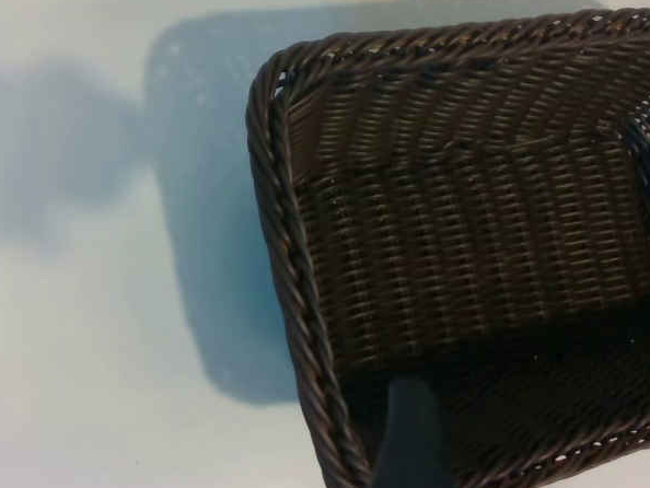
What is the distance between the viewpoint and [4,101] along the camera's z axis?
0.23 m

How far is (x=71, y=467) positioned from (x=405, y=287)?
0.537 ft

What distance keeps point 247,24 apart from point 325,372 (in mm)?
167

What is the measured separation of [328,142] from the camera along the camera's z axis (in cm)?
24.8

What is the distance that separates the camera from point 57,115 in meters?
0.24

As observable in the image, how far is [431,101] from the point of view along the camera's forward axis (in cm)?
23.7

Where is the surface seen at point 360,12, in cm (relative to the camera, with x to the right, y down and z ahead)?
(1.8, -11.7, 28.3)

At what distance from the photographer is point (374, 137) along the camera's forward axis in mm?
253

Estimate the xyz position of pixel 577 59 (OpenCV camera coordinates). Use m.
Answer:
(0.107, -0.078, 0.238)

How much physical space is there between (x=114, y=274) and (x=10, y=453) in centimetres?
8.1

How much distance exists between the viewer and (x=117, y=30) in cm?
25.0

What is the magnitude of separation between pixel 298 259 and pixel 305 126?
0.06m

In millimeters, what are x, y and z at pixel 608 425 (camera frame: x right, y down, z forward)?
(117, 75, 238)

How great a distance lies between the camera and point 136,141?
251 millimetres

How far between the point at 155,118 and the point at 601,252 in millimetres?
237

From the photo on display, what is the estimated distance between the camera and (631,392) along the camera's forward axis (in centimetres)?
25.9

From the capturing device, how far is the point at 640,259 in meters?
0.31

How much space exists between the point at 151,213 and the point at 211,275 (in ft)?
0.12
